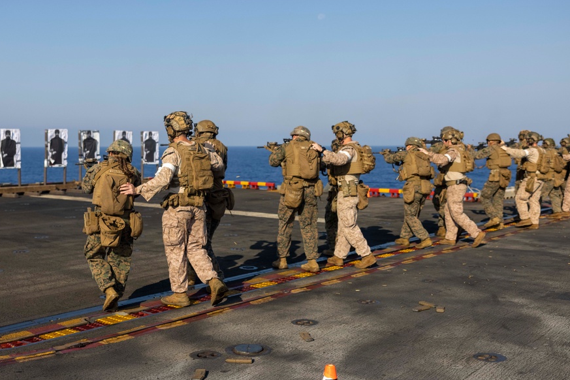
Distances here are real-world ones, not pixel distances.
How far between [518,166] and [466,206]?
4.85 metres

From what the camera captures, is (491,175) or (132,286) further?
(491,175)

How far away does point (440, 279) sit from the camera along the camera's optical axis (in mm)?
10003

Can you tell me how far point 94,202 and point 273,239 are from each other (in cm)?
718

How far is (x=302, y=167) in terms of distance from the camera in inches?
404

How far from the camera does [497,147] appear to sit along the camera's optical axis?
16020 millimetres

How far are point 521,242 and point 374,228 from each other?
3727mm

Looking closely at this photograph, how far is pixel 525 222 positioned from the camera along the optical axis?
16.4 meters

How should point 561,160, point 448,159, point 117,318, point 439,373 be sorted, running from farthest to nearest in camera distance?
point 561,160 > point 448,159 > point 117,318 > point 439,373

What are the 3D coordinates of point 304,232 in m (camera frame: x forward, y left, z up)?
(10.77, -0.33, -0.71)

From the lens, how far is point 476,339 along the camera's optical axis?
6866 mm

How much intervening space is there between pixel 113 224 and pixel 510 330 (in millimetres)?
4794

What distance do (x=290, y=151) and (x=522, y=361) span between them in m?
5.30

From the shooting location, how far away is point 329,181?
11.4 metres

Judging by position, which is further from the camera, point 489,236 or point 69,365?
point 489,236

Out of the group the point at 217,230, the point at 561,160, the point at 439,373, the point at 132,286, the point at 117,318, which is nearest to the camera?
the point at 439,373

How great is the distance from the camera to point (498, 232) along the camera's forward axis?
616 inches

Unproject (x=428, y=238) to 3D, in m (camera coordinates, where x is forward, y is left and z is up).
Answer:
(13.07, -2.94, -1.00)

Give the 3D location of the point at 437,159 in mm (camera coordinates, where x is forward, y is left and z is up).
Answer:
(13027, -3111, 618)

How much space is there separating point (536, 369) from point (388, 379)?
4.75 ft

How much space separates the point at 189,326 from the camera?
23.9ft

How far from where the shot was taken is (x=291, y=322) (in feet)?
24.6

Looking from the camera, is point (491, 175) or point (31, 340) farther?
point (491, 175)
